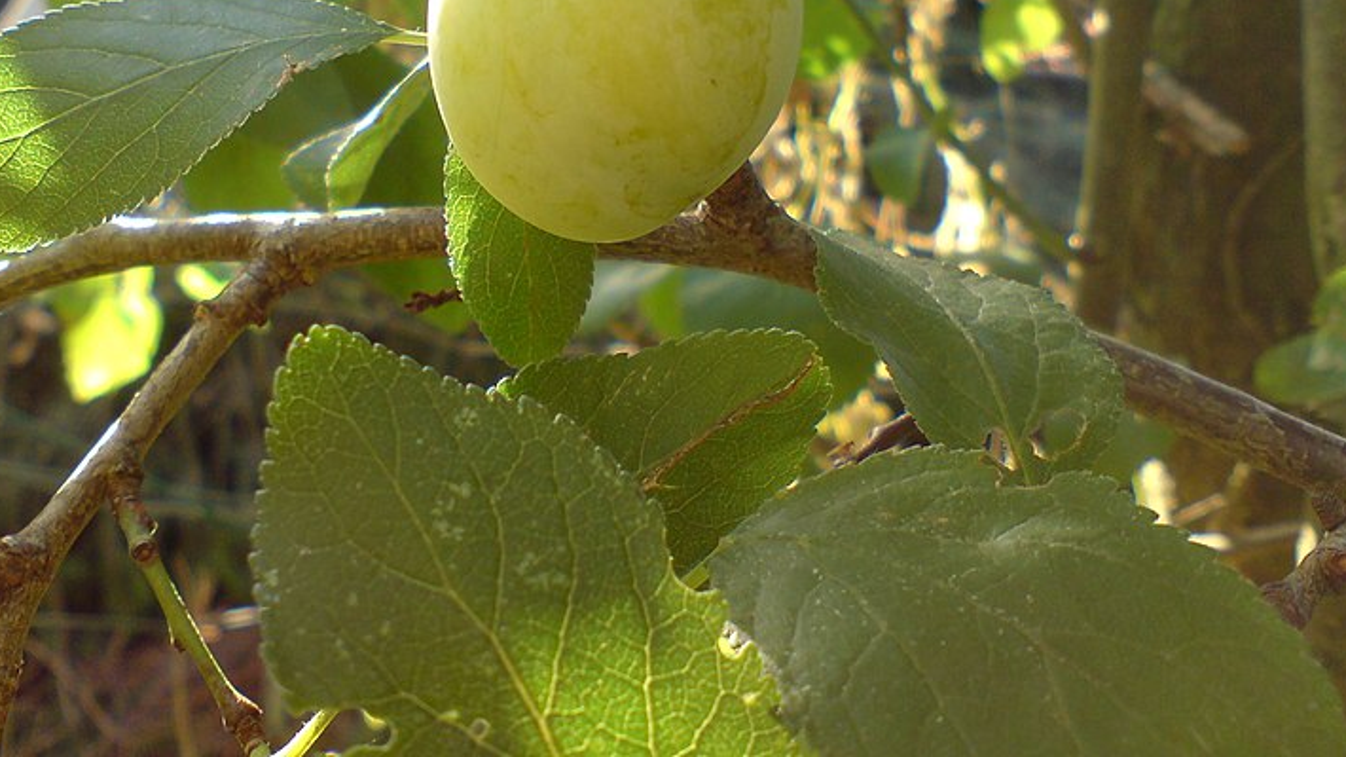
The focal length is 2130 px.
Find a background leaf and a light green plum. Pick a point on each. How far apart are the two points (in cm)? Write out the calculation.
Background leaf: at (694, 422), depth ≈ 21.6 cm
Light green plum: at (611, 29), depth ≈ 19.4 cm
Offset across the image ≈ 3.9 cm
Depth offset = 21.6 - 19.4 = 2.2 cm
Total distance = sqrt(offset across the image^2 + depth offset^2) = sqrt(3.9^2 + 2.2^2) = 4.5 cm
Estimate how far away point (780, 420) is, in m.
0.218
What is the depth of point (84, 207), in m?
0.224
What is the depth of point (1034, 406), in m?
0.225
